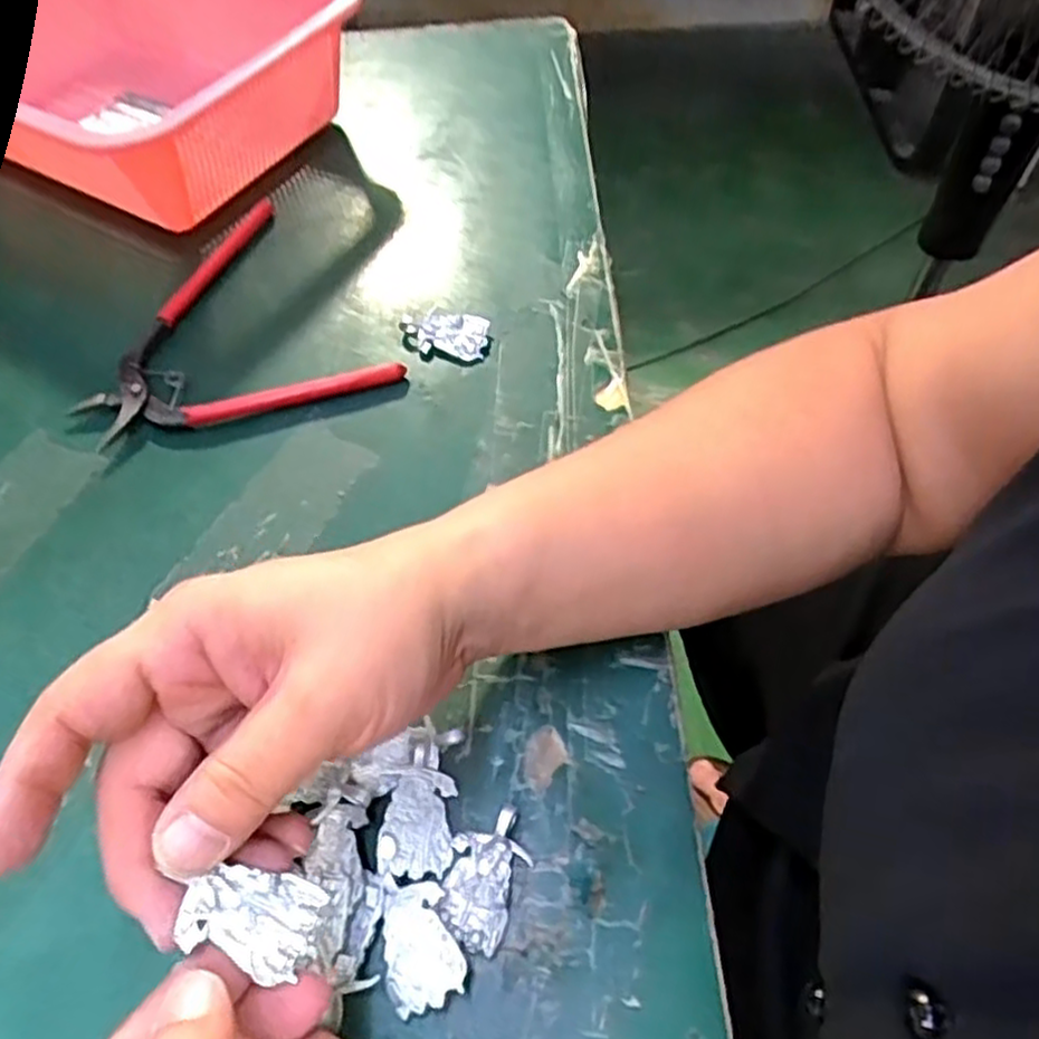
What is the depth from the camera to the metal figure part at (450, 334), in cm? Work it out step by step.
Opposite edges: (399, 329), (491, 340)
True size across the line of sight: about 4.5 cm
Apparent size = sqrt((491 - 399)^2 + (340 - 329)^2) = 93 px
Focal length: about 800 px
Distance = focal length * true size / apparent size = 800 * 4.5 / 93 = 38.7 cm
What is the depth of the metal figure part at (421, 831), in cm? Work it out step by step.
Opposite edges: (422, 769), (422, 879)
True size across the line of sight: about 3.5 cm
Apparent size = 879 - 769 = 110 px
Distance = focal length * true size / apparent size = 800 * 3.5 / 110 = 25.5 cm
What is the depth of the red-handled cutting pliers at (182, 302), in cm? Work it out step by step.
Opposite edges: (70, 412), (406, 367)
True size across the line of sight: about 16.7 cm
Apparent size = sqrt((406 - 70)^2 + (412 - 367)^2) = 339 px
Distance = focal length * true size / apparent size = 800 * 16.7 / 339 = 39.4 cm
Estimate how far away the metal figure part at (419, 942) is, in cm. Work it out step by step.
Opposite edges: (413, 883), (423, 1013)
True size across the line of sight: about 3.9 cm
Apparent size = sqrt((423 - 413)^2 + (1013 - 883)^2) = 130 px
Distance = focal length * true size / apparent size = 800 * 3.9 / 130 = 24.0 cm
